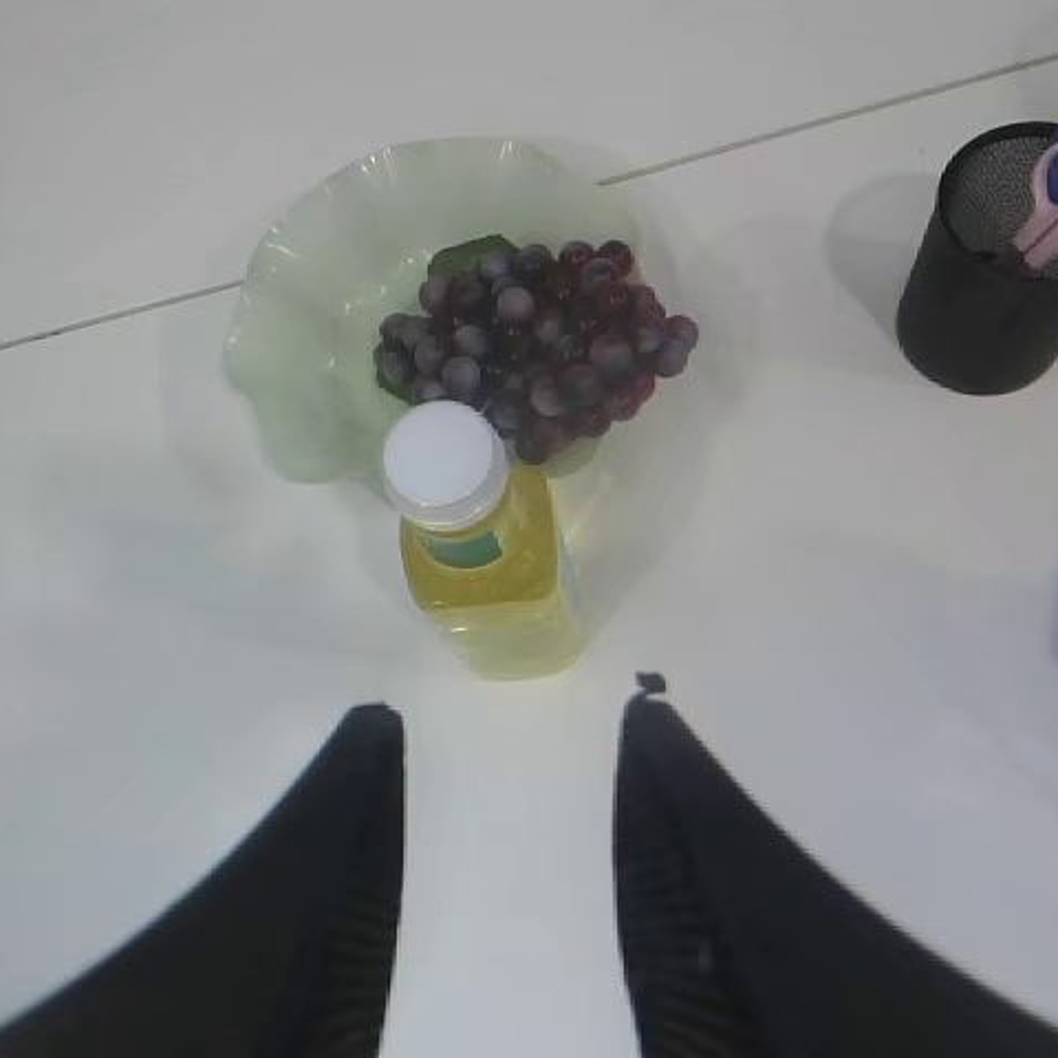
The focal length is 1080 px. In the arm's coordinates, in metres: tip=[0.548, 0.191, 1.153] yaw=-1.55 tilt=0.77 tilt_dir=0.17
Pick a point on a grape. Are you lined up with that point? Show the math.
Grape: pixel (514, 303)
Where the gripper would land if it went straight down: (630, 916)
Error right in the image ≈ -0.039 m
Error up in the image ≈ 0.268 m
Image right, in the arm's axes = (cos(yaw), sin(yaw)) = (cos(-1.55), sin(-1.55)) = (0.021, -1.000)
Image up, in the arm's axes = (-sin(yaw), cos(yaw)) = (1.000, 0.021)
Move = error right × image right + error up × image up = -0.039 × (0.021, -1.000) + 0.268 × (1.000, 0.021) = (0.267, 0.045) m
New position = tip + move = (0.548, 0.191) + (0.267, 0.045) = (0.815, 0.236) m
Distance to move = √(0.267² + 0.045²) = 0.271 m
Lined up (within 0.02 m)? 0.271 ≥ 0.02, so no
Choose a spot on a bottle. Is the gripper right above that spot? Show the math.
Bottle: pixel (479, 534)
Where the gripper would land if it went straight down: (630, 916)
Error right in the image ≈ -0.041 m
Error up in the image ≈ 0.118 m
Image right, in the arm's axes = (cos(yaw), sin(yaw)) = (cos(-1.55), sin(-1.55)) = (0.021, -1.000)
Image up, in the arm's axes = (-sin(yaw), cos(yaw)) = (1.000, 0.021)
Move = error right × image right + error up × image up = -0.041 × (0.021, -1.000) + 0.118 × (1.000, 0.021) = (0.117, 0.043) m
New position = tip + move = (0.548, 0.191) + (0.117, 0.043) = (0.665, 0.234) m
Distance to move = √(0.117² + 0.043²) = 0.125 m
Lined up (within 0.02 m)? 0.125 ≥ 0.02, so no
